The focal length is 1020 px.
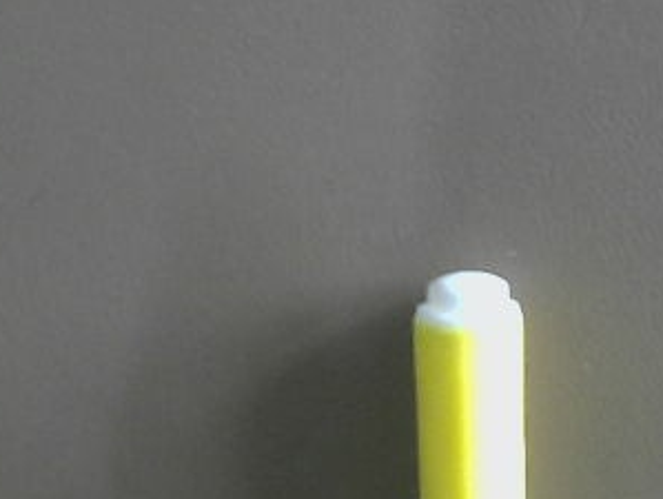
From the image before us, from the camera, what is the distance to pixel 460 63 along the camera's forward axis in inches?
6.12

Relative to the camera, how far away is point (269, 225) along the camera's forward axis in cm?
16.3

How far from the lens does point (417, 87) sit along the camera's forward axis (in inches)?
6.17

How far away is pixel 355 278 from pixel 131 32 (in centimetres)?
5.2

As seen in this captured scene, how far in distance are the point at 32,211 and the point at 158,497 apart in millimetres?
50

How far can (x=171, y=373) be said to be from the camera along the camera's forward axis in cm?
16.9

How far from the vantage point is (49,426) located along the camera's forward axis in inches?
6.80

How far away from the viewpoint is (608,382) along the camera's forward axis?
158 mm

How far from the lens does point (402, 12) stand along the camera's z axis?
0.156 metres

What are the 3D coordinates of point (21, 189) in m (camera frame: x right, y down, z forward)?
(-0.048, -0.010, 0.169)

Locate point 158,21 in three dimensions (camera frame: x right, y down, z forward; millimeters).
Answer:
(-26, -35, 162)

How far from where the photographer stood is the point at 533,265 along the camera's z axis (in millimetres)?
157

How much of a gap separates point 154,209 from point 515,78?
6.0cm

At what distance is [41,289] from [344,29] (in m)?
0.063

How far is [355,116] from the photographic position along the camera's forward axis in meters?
0.159

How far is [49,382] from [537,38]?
9.4cm

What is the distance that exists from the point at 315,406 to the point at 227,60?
0.056 m

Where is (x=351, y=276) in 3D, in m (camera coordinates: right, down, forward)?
(0.003, 0.004, 0.162)
